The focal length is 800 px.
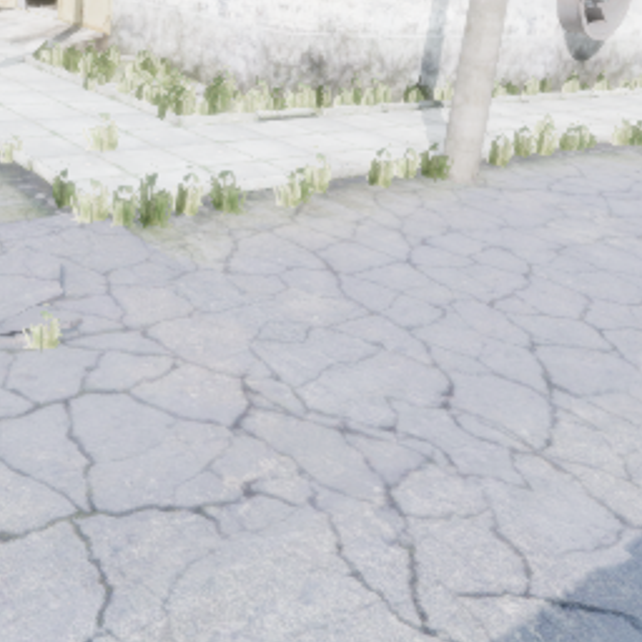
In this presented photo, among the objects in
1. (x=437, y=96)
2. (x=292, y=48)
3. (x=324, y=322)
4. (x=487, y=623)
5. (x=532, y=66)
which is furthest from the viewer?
(x=532, y=66)

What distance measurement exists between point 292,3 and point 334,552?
11224 millimetres

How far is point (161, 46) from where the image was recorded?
16.3 m

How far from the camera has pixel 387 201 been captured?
373 inches

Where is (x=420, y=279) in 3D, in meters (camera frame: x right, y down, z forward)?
(0.86, -0.42, 7.39)

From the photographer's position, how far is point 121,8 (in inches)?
675

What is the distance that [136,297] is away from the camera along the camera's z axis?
246 inches

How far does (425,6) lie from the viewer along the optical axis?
15.4m

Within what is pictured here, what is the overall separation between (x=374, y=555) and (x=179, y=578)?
0.95 metres

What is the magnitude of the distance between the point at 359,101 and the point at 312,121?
6.78ft

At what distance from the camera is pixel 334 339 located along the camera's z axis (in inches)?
240

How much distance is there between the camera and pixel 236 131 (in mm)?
11877

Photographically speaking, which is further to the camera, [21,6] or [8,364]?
[21,6]

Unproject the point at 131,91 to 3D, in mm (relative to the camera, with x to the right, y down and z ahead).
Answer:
(-3438, -4164, 13774)

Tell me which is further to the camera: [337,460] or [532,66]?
[532,66]

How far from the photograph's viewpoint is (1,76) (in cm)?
1376

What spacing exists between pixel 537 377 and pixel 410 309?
1.19 meters

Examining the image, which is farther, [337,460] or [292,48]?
[292,48]

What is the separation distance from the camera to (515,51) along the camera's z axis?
18.0 m

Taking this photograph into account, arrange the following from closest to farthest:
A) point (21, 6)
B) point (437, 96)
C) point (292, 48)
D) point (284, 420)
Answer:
point (284, 420), point (292, 48), point (437, 96), point (21, 6)

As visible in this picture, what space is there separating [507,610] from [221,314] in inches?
119

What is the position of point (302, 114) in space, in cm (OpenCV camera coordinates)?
(-34, -356, 1334)

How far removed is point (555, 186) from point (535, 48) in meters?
8.84
